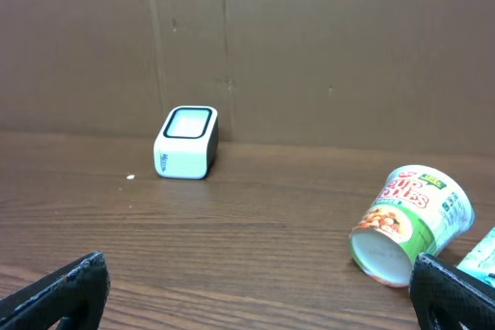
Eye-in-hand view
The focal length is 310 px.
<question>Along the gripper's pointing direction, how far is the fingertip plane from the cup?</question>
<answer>0.18 meters</answer>
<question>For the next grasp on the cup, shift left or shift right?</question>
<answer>Right</answer>
